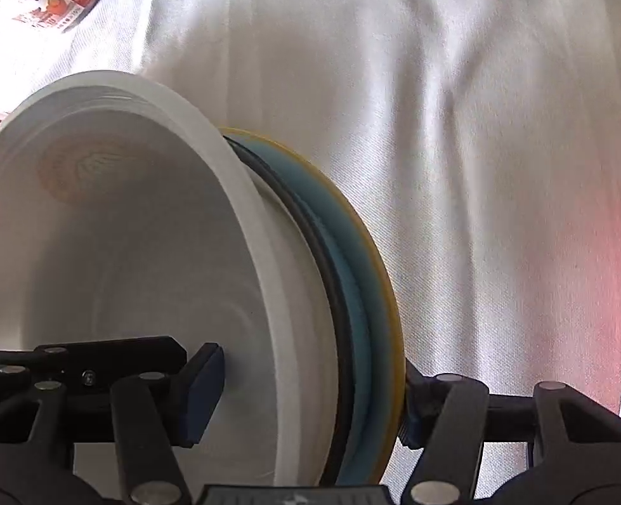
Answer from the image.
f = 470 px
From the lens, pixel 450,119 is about 24 centimeters away.
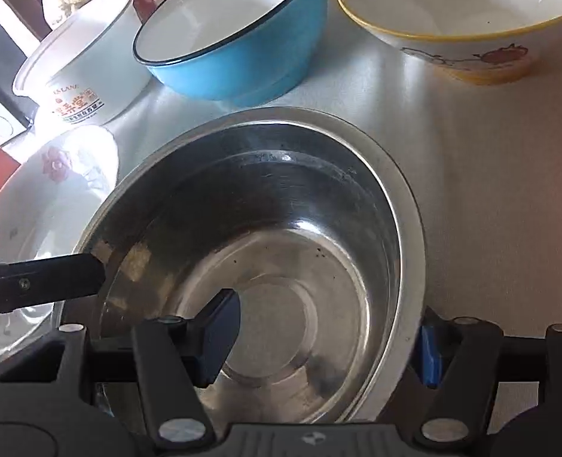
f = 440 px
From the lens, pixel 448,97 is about 23 centimeters away.
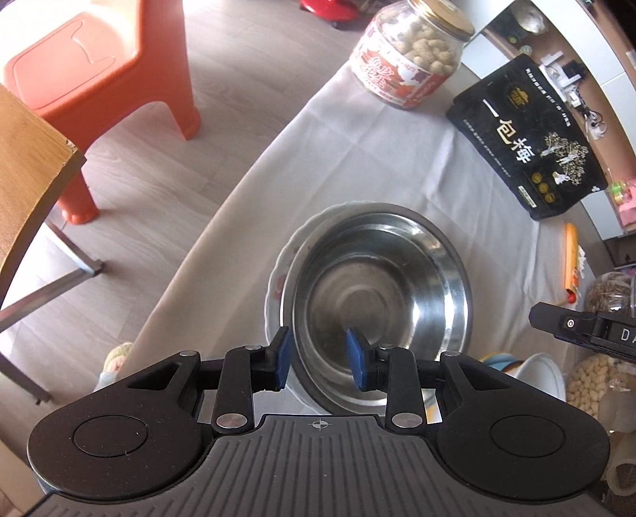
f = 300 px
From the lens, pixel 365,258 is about 27 centimeters away.
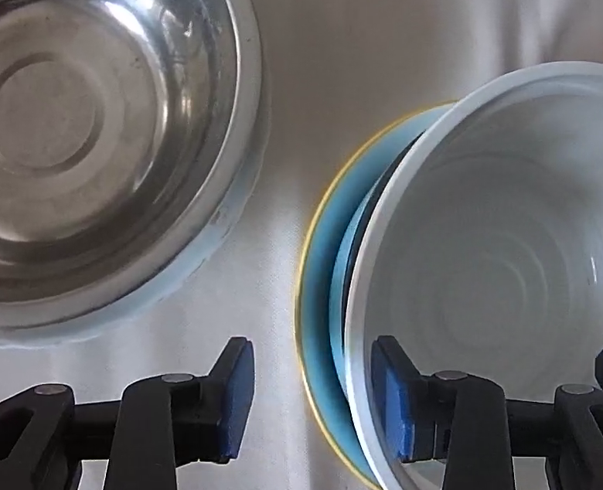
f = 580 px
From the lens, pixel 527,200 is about 20 centimeters away.
